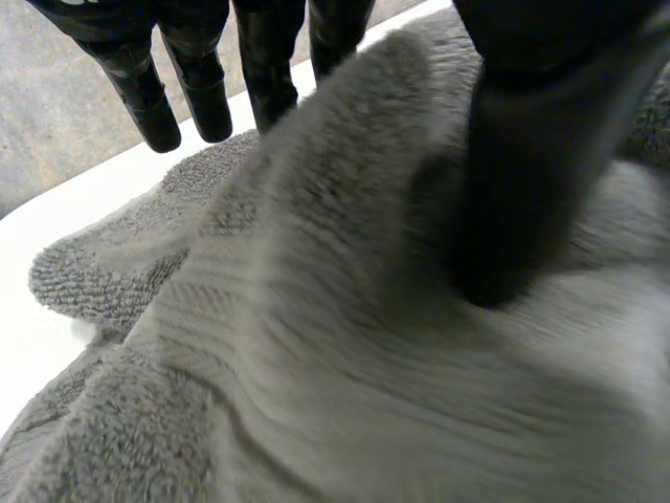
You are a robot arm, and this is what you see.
[request] The surface at <6, 381> is how far from the camera? Use a full sentence.
[reply] As far as I can tell, the surface at <6, 381> is 22.2 centimetres from the camera.
[request] How far from the surface at <2, 219> is the surface at <2, 135>? Use a full sentence.
[reply] A string stretched from the surface at <2, 135> to the surface at <2, 219> would measure 10.3 centimetres.
[request] How distant is the surface at <94, 86> from the surface at <72, 151>? Use a full sentence.
[reply] Between the surface at <72, 151> and the surface at <94, 86>, the distance is 9.0 centimetres.
[request] How far away does the surface at <94, 86> sit from the point where this was shot? Use a full sentence.
[reply] The surface at <94, 86> is at a depth of 51.7 centimetres.
[request] Please report the distance between the lens and the surface at <30, 138>. Use a full sentence.
[reply] The camera is separated from the surface at <30, 138> by 51.4 centimetres.
[request] Report the depth value at the surface at <225, 56>. Use a full sentence.
[reply] The depth at the surface at <225, 56> is 56.0 centimetres.
[request] Guess how far the surface at <2, 219> is from the lens. Use a full sentence.
[reply] The photo places the surface at <2, 219> at a depth of 51.4 centimetres.
[request] In this picture, how far from the camera is the surface at <2, 135>? Use a full sentence.
[reply] The distance from the camera to the surface at <2, 135> is 50.1 centimetres.
